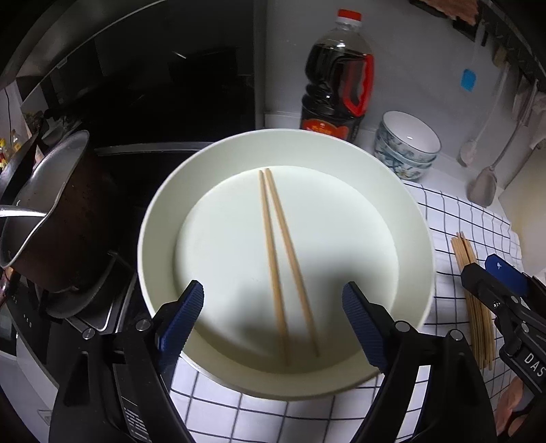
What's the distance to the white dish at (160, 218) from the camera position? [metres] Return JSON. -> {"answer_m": 0.194}
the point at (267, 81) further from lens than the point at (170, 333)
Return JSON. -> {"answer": true}
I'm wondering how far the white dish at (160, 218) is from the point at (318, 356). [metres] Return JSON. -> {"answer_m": 0.205}
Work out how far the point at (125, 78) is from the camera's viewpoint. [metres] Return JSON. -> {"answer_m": 0.233}
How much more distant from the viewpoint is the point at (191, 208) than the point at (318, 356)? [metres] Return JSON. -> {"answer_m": 0.084}
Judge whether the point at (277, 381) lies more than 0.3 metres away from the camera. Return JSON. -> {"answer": false}
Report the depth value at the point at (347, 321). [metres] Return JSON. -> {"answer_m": 0.183}
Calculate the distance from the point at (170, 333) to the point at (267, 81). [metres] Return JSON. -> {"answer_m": 0.400}
